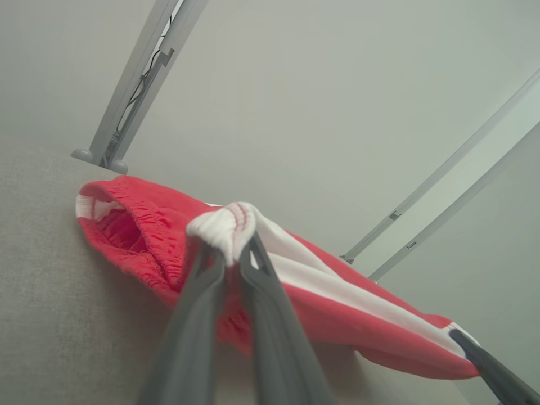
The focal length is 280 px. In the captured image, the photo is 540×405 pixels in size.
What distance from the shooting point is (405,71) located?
2.485 ft

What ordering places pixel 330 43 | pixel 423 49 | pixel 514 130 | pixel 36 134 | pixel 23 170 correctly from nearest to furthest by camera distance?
pixel 23 170, pixel 36 134, pixel 330 43, pixel 423 49, pixel 514 130

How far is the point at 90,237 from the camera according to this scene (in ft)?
0.61

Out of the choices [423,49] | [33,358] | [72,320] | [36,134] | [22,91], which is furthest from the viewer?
[423,49]

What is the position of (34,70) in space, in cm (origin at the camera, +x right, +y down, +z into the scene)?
(-38.6, -21.8, 39.7)

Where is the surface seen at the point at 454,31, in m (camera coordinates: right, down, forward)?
(0.476, -0.442, 0.743)

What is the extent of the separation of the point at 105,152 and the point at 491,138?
4.034 feet

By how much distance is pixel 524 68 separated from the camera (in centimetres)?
96.1

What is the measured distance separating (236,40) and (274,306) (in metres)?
0.57

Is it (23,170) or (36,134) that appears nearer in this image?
(23,170)

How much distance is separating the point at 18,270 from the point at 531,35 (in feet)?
4.31

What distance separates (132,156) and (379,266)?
3.373 ft

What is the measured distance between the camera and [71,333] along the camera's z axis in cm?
14.2

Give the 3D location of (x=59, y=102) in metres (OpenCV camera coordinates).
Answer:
(-0.374, -0.178, 0.442)

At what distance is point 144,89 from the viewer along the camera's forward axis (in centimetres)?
50.5

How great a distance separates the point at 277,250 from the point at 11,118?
0.57 metres

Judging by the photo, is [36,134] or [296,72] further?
[296,72]

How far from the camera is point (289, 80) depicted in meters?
0.63

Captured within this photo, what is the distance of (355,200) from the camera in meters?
1.02

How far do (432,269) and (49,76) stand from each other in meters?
1.26

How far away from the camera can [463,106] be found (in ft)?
3.10

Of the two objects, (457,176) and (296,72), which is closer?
(296,72)

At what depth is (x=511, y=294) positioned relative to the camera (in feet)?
3.02
